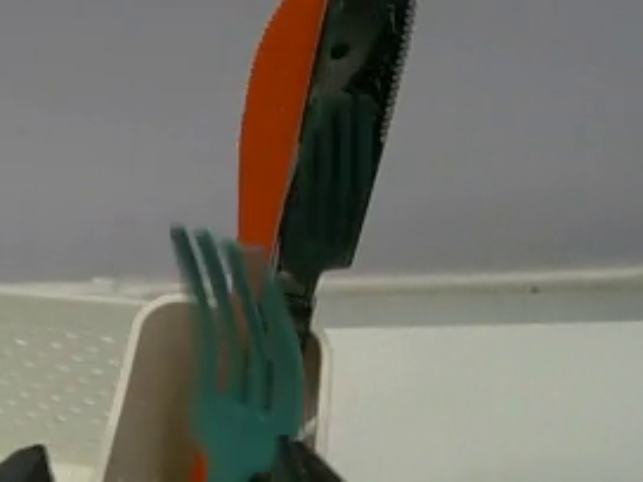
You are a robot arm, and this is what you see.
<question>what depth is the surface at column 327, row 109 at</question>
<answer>7.4 inches.</answer>
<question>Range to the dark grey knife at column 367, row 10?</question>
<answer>7.2 inches.</answer>
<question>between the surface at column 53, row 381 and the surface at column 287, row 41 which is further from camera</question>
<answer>The surface at column 53, row 381.</answer>
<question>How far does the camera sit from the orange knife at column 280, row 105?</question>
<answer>7.6 inches.</answer>
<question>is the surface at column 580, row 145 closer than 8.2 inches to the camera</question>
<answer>Nope.</answer>
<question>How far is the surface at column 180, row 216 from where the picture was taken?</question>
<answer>15.8 inches.</answer>
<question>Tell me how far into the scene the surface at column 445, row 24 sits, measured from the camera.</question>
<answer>13.9 inches.</answer>
